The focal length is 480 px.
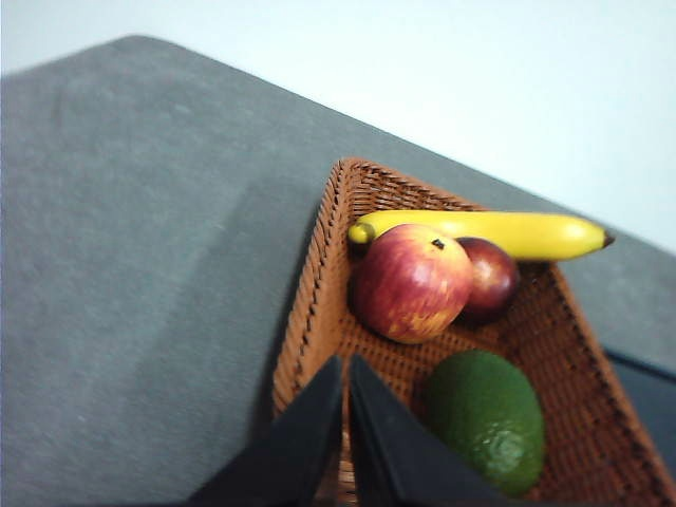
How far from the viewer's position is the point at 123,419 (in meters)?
0.210

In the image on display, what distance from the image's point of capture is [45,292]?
247 mm

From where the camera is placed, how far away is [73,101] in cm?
41.4

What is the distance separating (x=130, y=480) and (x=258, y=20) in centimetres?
59.0

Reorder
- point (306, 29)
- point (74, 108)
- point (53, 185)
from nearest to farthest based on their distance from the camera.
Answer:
point (53, 185) < point (74, 108) < point (306, 29)

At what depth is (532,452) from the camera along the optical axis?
216 mm

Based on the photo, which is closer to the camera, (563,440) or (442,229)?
(563,440)

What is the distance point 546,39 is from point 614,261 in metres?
0.306

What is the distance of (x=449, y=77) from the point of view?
65.9 centimetres

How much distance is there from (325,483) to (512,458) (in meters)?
0.147

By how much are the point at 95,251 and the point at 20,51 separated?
51.7cm

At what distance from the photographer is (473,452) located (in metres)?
0.215

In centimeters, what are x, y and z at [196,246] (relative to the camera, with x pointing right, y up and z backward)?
(-10.1, 0.5, -32.5)

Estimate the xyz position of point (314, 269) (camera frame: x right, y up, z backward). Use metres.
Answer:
(-0.017, -0.008, -0.254)

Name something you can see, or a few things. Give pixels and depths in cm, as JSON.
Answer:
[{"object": "red apple", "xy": [409, 282], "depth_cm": 27.6}, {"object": "avocado", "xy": [488, 417], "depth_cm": 22.1}, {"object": "wicker basket", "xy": [313, 286], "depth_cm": 24.0}]

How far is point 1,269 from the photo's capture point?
0.247 m

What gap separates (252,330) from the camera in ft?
0.929

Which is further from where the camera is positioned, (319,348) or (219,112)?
(219,112)
